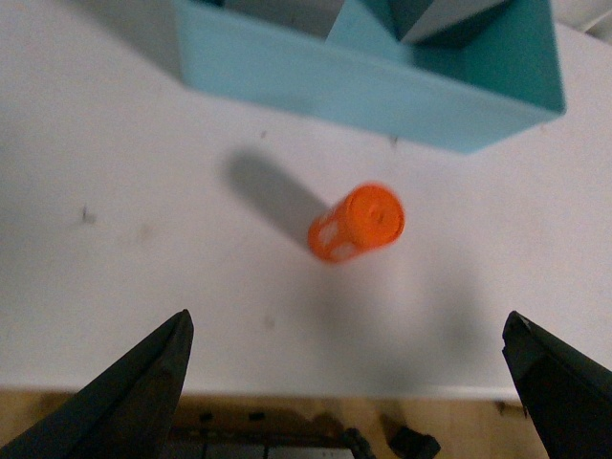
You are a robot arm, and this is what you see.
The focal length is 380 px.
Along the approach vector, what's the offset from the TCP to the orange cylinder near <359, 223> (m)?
0.142 metres
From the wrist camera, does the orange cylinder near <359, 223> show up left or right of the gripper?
right
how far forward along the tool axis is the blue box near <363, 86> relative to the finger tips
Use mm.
233 millimetres
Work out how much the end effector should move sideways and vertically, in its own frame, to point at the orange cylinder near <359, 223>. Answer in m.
0.026 metres to the right; 0.049 metres down
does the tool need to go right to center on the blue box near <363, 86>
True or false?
true
